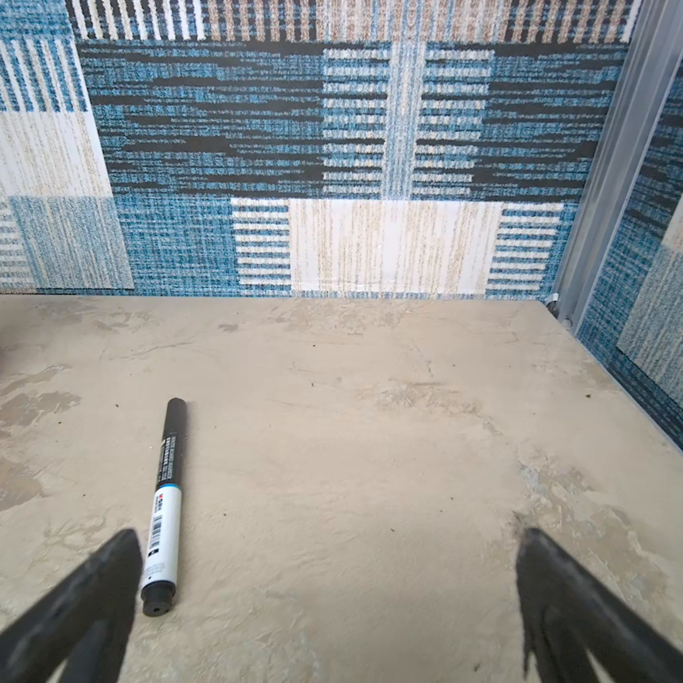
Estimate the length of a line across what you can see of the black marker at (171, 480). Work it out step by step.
Real span ~ 14.4 cm
Edge pixels: (155, 616), (182, 400)
Span in pixels = sqrt((182 - 155)**2 + (616 - 400)**2) = 218 px
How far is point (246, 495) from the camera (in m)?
0.26
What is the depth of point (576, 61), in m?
0.39
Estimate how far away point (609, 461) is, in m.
0.29
